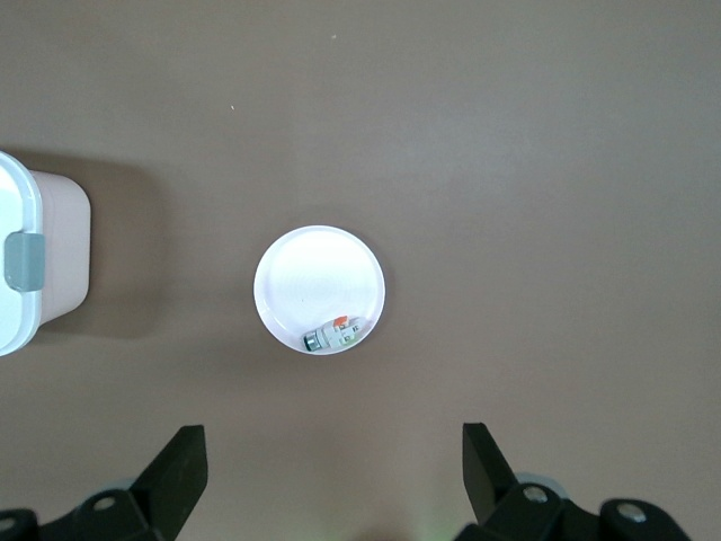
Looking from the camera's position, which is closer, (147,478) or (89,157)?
(147,478)

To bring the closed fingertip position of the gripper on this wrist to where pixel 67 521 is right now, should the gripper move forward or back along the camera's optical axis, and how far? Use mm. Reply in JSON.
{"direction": "back", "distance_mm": 60}

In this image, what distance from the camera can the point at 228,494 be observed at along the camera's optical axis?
2.234 feet

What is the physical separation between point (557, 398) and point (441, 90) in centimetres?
47.1

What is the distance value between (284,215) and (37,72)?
0.394 metres

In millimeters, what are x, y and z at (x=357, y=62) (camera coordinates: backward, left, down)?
(-584, 7, -282)

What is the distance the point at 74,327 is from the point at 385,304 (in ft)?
1.537

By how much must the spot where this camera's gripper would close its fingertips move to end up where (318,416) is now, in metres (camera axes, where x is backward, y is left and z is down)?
(-0.494, 0.057, 0.158)

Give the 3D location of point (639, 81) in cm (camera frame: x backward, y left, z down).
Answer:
(-57.6, -36.8, -25.4)

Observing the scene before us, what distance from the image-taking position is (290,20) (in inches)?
22.79

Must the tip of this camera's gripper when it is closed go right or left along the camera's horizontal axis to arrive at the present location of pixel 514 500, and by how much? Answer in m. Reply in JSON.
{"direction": "right", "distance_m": 0.047}

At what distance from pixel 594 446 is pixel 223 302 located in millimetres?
594

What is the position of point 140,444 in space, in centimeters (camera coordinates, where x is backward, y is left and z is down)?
(-67.3, 34.7, 26.8)

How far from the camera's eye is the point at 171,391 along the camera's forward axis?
660 millimetres

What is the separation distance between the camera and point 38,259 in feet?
1.586

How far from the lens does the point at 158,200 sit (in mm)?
619

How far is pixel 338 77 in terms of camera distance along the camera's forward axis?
58.7 cm

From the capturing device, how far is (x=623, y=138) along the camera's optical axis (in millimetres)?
587

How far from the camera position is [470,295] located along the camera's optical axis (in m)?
0.624

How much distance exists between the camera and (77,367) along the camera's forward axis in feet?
2.163

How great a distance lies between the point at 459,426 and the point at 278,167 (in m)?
0.462

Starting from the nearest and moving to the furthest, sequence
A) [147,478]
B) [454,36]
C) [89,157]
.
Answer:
[147,478] < [454,36] < [89,157]

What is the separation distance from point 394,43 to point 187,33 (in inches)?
11.06

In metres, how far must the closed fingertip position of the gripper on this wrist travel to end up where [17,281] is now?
0.485

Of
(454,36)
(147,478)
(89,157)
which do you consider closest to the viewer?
(147,478)

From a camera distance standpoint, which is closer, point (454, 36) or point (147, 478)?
point (147, 478)

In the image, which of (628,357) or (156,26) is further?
(628,357)
